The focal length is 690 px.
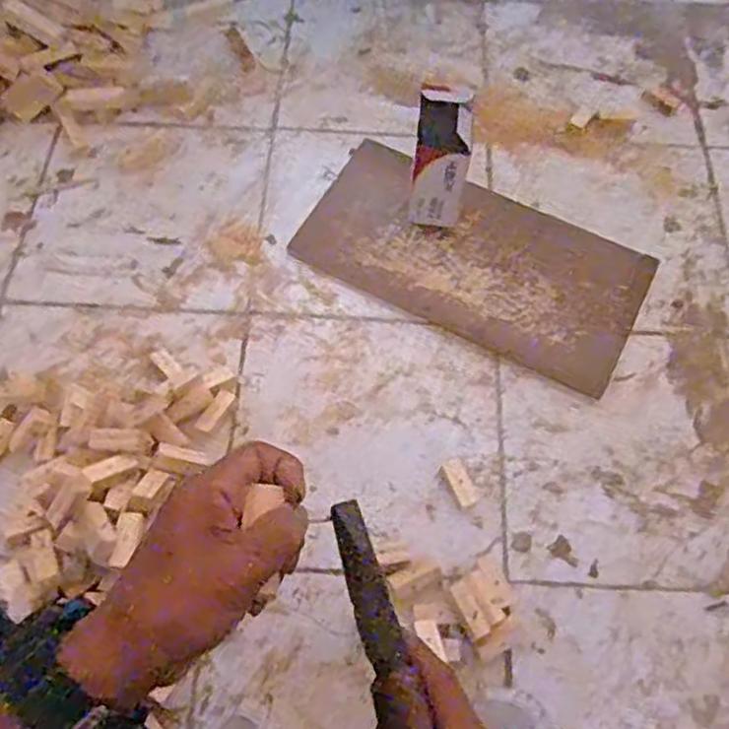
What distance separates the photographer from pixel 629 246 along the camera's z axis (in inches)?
34.56

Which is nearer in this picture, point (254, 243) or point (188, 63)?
point (254, 243)

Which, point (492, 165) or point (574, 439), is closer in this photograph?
point (574, 439)

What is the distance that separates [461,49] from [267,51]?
287 millimetres

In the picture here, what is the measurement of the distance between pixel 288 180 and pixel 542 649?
25.07 inches

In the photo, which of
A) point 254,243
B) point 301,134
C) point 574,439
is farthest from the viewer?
point 301,134

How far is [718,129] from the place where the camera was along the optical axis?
3.150 feet

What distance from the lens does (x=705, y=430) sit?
2.558 feet

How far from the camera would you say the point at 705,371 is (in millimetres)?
807

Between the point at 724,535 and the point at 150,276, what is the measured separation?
0.715 metres

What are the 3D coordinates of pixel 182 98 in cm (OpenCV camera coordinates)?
(-25.6, -37.5, 97.6)

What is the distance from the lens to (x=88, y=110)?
950 millimetres

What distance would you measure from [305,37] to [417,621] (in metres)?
0.845

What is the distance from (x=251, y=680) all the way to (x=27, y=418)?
370 mm

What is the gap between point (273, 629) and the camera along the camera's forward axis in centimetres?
69.4

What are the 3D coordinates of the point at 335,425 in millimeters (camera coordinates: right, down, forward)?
(-33, 68, 776)

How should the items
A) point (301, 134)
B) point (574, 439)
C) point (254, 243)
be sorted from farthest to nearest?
point (301, 134) → point (254, 243) → point (574, 439)

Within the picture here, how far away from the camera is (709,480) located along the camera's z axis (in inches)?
29.81

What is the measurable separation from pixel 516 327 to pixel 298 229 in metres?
0.299

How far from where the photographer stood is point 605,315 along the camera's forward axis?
0.819m

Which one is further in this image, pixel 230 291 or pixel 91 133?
pixel 91 133

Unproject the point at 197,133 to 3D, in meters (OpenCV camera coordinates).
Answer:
(-0.231, -0.319, 0.959)

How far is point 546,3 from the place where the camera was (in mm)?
1053
